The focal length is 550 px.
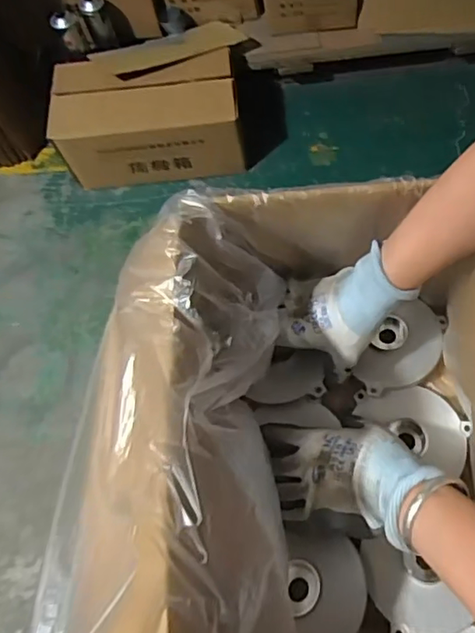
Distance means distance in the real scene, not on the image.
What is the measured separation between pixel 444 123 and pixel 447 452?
1410mm

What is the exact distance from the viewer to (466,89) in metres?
1.554

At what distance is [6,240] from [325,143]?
2.894 feet

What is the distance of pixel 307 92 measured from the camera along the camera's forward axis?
62.97 inches

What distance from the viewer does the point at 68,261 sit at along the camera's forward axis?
1.468m

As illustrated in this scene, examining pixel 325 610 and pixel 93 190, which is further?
pixel 93 190

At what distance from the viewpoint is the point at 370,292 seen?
1.424 ft

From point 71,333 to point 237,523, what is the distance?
1.101m

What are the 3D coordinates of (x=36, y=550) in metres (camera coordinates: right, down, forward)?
(-0.372, 0.444, 1.224)

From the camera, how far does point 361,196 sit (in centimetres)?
43.0

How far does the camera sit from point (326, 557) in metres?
0.495

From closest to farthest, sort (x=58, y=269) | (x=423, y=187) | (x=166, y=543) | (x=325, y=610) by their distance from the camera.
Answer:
(x=166, y=543) → (x=423, y=187) → (x=325, y=610) → (x=58, y=269)

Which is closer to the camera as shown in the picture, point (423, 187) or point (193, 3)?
point (423, 187)

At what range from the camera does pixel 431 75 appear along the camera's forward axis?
1.549m

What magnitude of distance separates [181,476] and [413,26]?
1.579 m

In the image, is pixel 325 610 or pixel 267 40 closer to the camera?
pixel 325 610

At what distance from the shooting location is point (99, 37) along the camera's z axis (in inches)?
59.14

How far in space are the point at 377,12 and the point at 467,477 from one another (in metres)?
1.383

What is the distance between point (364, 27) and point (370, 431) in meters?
1.391

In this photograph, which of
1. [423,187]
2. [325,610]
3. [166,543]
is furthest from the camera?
[325,610]

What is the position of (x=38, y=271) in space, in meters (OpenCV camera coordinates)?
(-0.472, -0.127, 1.471)

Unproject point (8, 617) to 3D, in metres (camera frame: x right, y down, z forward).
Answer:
(-0.401, 0.542, 1.179)

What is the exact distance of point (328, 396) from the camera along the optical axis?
0.554 meters
